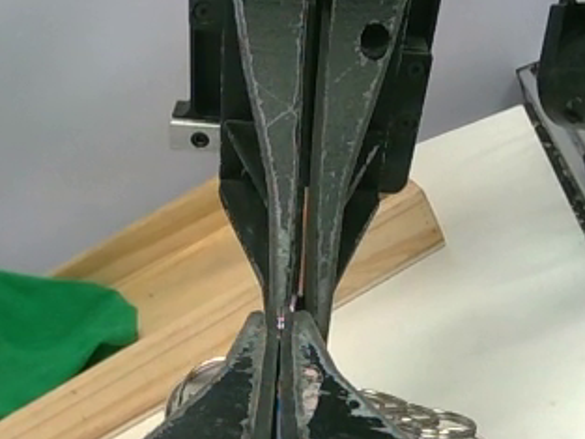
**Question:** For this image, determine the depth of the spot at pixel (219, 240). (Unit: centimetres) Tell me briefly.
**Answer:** The spot at pixel (219, 240) has a depth from the camera of 72 centimetres.

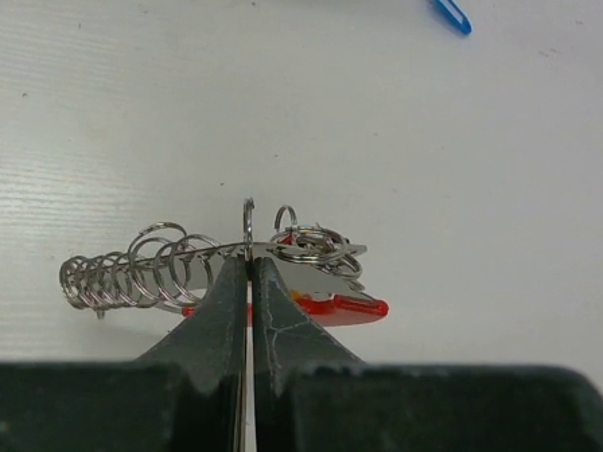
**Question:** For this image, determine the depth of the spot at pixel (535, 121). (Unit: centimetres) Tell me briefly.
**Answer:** The spot at pixel (535, 121) has a depth from the camera of 44 centimetres.

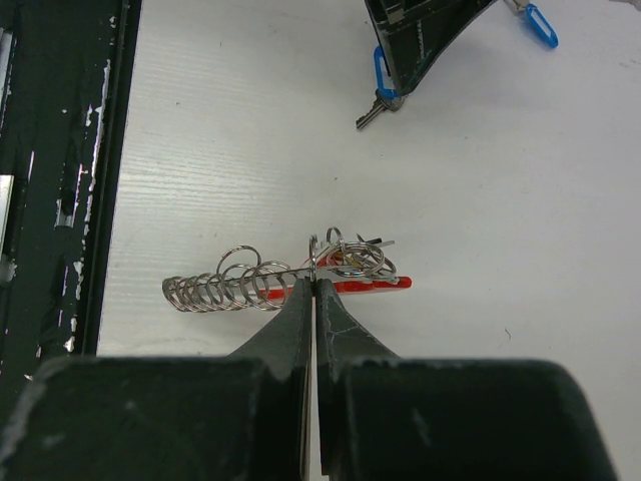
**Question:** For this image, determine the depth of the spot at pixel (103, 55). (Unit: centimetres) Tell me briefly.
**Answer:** The spot at pixel (103, 55) has a depth from the camera of 27 centimetres.

